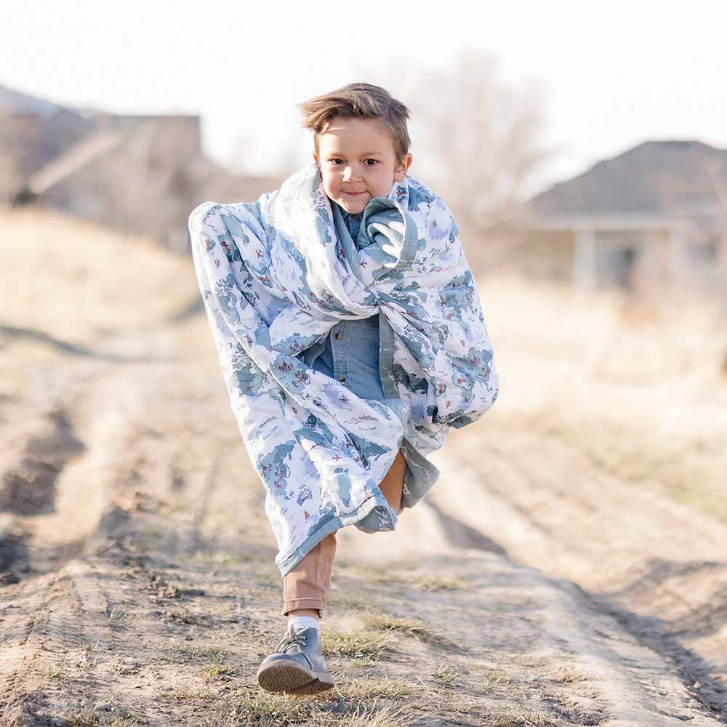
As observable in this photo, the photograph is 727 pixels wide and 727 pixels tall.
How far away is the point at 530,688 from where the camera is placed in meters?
3.53

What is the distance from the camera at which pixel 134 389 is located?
1128cm

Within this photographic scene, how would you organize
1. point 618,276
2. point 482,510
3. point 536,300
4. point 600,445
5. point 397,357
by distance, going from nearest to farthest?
1. point 397,357
2. point 482,510
3. point 600,445
4. point 536,300
5. point 618,276

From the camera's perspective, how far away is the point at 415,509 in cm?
734

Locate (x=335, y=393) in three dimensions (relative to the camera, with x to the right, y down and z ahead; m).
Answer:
(-0.09, 0.10, 3.16)

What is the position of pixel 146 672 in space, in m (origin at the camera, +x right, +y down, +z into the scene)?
(-0.70, 0.99, 3.17)

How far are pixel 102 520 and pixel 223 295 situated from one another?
286 cm

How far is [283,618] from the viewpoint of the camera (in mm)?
4098

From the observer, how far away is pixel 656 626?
5023mm

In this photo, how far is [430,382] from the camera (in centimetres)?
328

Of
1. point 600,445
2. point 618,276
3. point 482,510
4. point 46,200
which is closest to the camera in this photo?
point 482,510

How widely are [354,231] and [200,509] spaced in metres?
3.51

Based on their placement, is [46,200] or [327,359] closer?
[327,359]

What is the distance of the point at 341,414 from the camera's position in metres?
3.16

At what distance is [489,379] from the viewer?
3365 mm

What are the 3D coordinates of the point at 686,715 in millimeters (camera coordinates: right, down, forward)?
(1134, 1236, 3465)

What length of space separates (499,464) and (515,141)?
26.3m

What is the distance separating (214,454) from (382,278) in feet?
17.2

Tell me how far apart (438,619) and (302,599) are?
60.0 inches

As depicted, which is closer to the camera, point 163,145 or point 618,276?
point 618,276

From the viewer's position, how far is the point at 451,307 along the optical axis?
3.33m

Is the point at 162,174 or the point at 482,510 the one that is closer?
the point at 482,510

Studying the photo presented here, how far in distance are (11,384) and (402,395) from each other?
832cm
